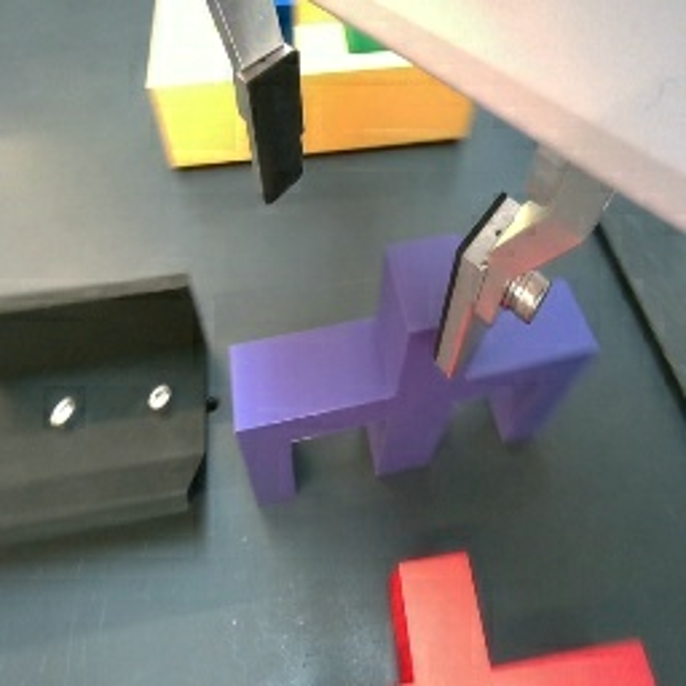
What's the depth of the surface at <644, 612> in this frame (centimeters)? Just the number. 19.9
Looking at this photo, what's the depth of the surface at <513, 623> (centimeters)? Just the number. 19.5
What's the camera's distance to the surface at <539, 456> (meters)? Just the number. 0.230
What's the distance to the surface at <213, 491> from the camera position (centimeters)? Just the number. 21.6
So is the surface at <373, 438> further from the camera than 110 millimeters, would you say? Yes
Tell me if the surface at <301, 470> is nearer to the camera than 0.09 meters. No
